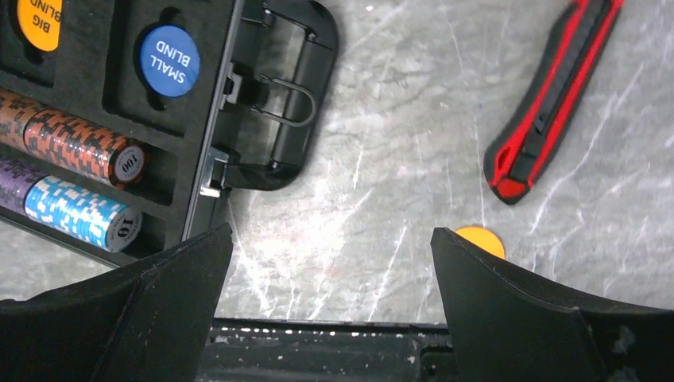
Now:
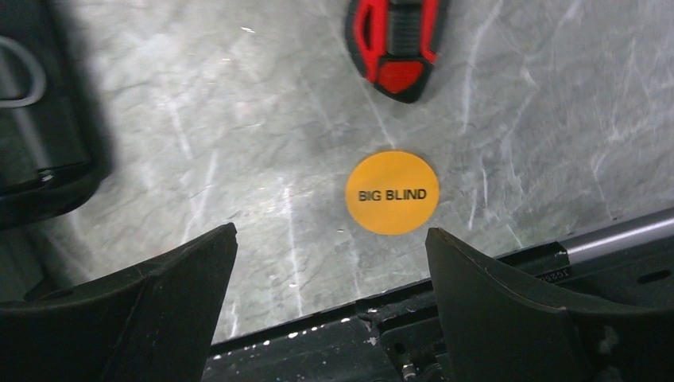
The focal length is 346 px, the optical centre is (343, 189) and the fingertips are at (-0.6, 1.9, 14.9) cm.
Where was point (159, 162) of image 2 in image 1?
[333, 181]
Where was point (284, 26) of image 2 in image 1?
[450, 137]
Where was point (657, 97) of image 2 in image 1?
[654, 255]
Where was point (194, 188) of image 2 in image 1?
[346, 205]
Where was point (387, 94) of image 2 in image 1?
[498, 195]
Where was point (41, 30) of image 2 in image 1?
[321, 90]
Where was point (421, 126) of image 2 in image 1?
[506, 220]
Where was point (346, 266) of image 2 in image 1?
[419, 294]
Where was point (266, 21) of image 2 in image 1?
[441, 131]
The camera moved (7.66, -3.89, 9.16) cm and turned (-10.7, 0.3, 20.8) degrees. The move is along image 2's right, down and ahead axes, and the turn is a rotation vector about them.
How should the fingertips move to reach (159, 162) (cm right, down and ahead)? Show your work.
Match in image 1: (333, 181)
Lens distortion: small
With the camera's turn undone = (333, 181) rotated by (10.7, -0.3, -20.8) degrees = (317, 121)
Parallax in x = 317 - 159 = 158 px
Pixels from centre = 317 - 343 = -26 px
Depth = (focal length * move right - pixels from centre * move ahead) / parallax = (346 * 7.66 - (-26) * 9.16) / 158 = (2650.36 - (-238.16)) / 158 = 2888.52 / 158 = 18.3 cm
Right of the camera = (x - centre x) * depth / focal length = (159 - 343) * 18.3 / 346 = -9.7 cm
Down from the camera = (y - centre y) * depth / focal length = (162 - 189) * 18.3 / 346 = -1.4 cm
Offset = (right, down, depth) - fingertips = (-9.7, -1.4, 18.3) - (-0.6, 1.9, 14.9) = (-9.1, -3.3, 3.4) cm
Between the fingers? no
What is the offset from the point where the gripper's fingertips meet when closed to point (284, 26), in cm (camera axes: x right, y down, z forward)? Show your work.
Match in image 1: (450, 137)
Lens distortion: small
With the camera's turn undone = (450, 137) rotated by (10.7, -0.3, -20.8) degrees = (415, 33)
Parallax in x = 415 - 284 = 131 px
Pixels from centre = 415 - 343 = 72 px
Depth = (focal length * move right - pixels from centre * move ahead) / parallax = (346 * 7.66 - 72 * 9.16) / 131 = (2650.36 - 659.52) / 131 = 1990.84 / 131 = 15.2 cm
Right of the camera = (x - centre x) * depth / focal length = (284 - 343) * 15.2 / 346 = -2.6 cm
Down from the camera = (y - centre y) * depth / focal length = (26 - 189) * 15.2 / 346 = -7.2 cm
Offset = (right, down, depth) - fingertips = (-2.6, -7.2, 15.2) - (-0.6, 1.9, 14.9) = (-2.0, -9.1, 0.3) cm
Between the fingers? no
